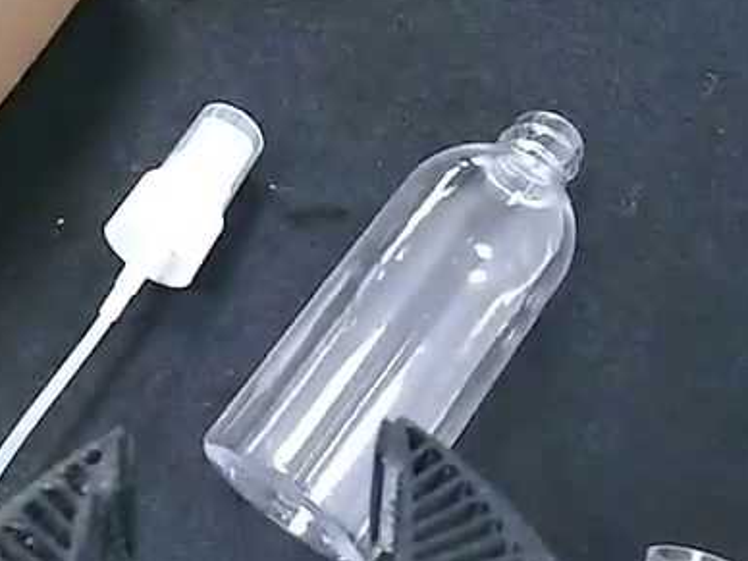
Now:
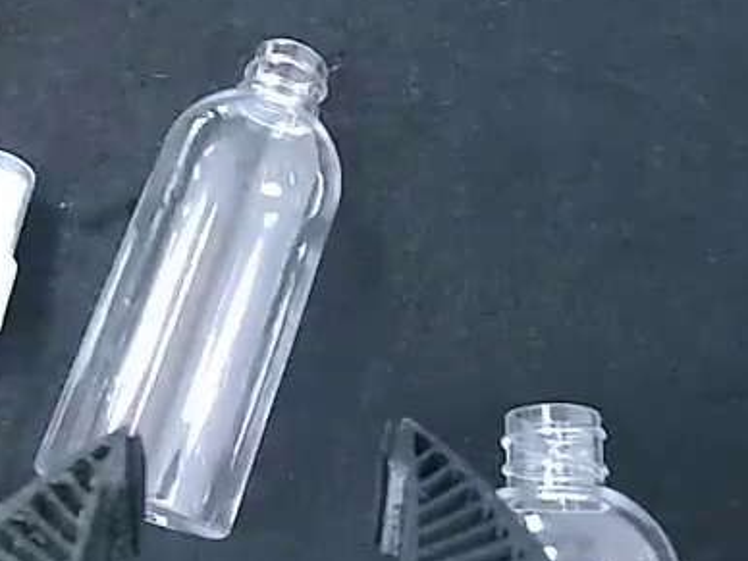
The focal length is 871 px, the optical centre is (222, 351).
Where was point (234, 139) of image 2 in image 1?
[471, 192]
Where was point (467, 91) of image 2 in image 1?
[681, 224]
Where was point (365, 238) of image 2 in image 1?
[549, 325]
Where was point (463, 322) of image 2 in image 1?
[617, 437]
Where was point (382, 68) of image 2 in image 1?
[610, 172]
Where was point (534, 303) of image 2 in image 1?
[686, 443]
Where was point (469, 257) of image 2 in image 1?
[639, 378]
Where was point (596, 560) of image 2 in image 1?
out of view
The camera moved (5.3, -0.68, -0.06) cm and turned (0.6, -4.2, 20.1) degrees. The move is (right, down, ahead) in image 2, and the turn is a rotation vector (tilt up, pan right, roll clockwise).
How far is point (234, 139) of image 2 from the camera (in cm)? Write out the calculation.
Match in image 1: (471, 192)
Lens distortion: small
With the camera's turn undone = (471, 192) rotated by (-0.6, 4.2, -20.1) degrees = (469, 109)
Shift in x = 469 - 234 = 235 px
Pixels from centre = 469 - 222 = 247 px
Depth = (focal length * move right - pixels from centre * move ahead) / shift = (871 * 5.3 - 247 * (-0.06)) / 235 = (4616.3 - (-14.82)) / 235 = 4631.12 / 235 = 19.7 cm
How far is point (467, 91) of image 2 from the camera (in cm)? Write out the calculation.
Match in image 1: (681, 224)
Lens distortion: small
With the camera's turn undone = (681, 224) rotated by (-0.6, 4.2, -20.1) degrees = (689, 61)
Shift in x = 689 - 467 = 222 px
Pixels from centre = 689 - 222 = 467 px
Depth = (focal length * move right - pixels from centre * move ahead) / shift = (871 * 5.3 - 467 * (-0.06)) / 222 = (4616.3 - (-28.02)) / 222 = 4644.32 / 222 = 20.9 cm
